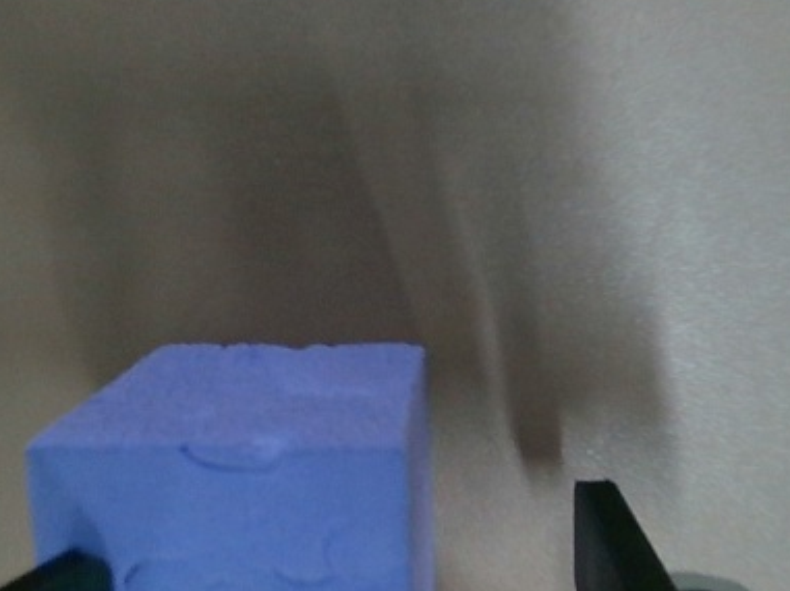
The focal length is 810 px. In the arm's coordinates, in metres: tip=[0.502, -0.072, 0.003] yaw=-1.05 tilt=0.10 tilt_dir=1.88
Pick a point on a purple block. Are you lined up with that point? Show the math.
Purple block: pixel (247, 482)
Spot straight below the gripper: (339, 496)
Gap right in the picture ≈ -0.005 m
Gap up in the picture ≈ 0.025 m
Picture right, in the arm's axes = (cos(yaw), sin(yaw)) = (cos(-1.05), sin(-1.05)) = (0.498, -0.867)
Picture up, in the arm's axes = (-sin(yaw), cos(yaw)) = (0.867, 0.498)
Move = gap right * picture right + gap up * picture up = -0.005 * (0.498, -0.867) + 0.025 * (0.867, 0.498) = (0.019, 0.017) m
New position = tip + move = (0.502, -0.072) + (0.019, 0.017) = (0.521, -0.055) m
Distance to move = sqrt(0.019^2 + 0.017^2) = 0.025 m
Lined up (within 0.02 m)? 0.025 >= 0.02, so no
